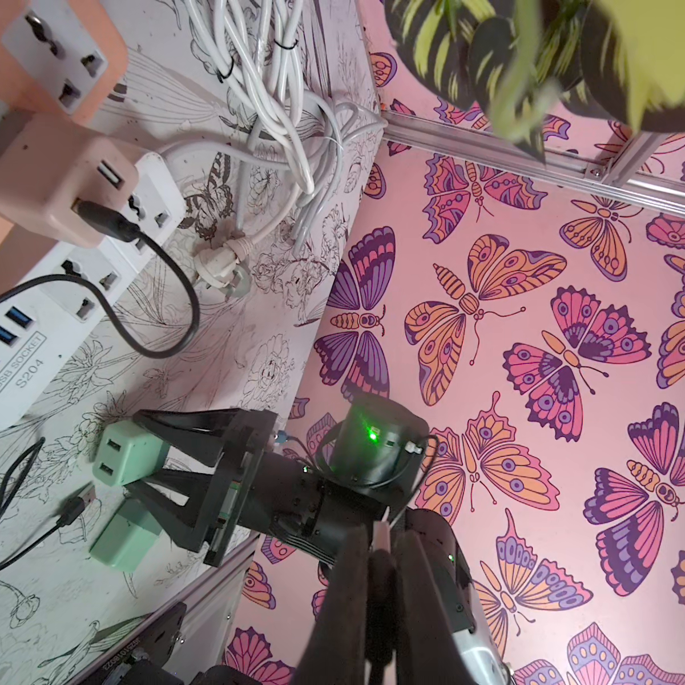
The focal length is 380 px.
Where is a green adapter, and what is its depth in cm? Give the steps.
Location: (120, 454)
Opposite edges: (100, 441), (151, 473)
Span in the image = √((151 - 100)² + (473 - 441)²) = 60 px
Physical span ≈ 4.6 cm
Distance = focal length × physical span / span in the image = 380 × 4.6 / 60 = 29.1 cm
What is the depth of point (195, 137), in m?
0.294
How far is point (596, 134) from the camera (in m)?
0.583
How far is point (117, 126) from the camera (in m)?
0.233
